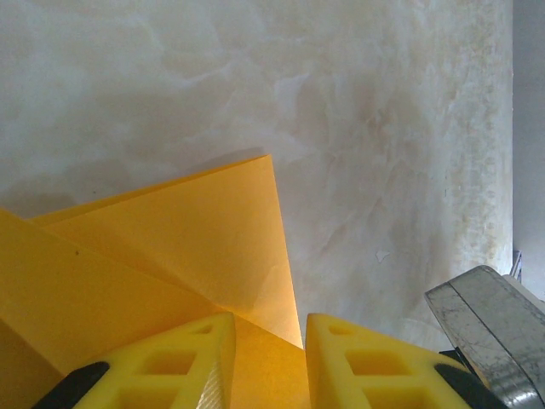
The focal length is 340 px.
Point (390, 44) or point (83, 33), which one's closer? Point (83, 33)
Distance of point (352, 88) from the lens (cm)? A rough figure will do. 15 centimeters
Report the depth value at point (374, 40). Answer in cm. A rough figure will do. 16 centimeters
From this vantage point, how far off is point (302, 95) (cm)? A rough figure will do. 12 centimeters
Quick one: depth of point (363, 116) (cm)? A rough figure will do. 16 centimeters
Depth to point (324, 219), please. Answer in cm. A rough figure will do. 14 centimeters
How much is the distance from point (302, 95) to point (390, 44) (cm)? A rough figure will do. 9 centimeters
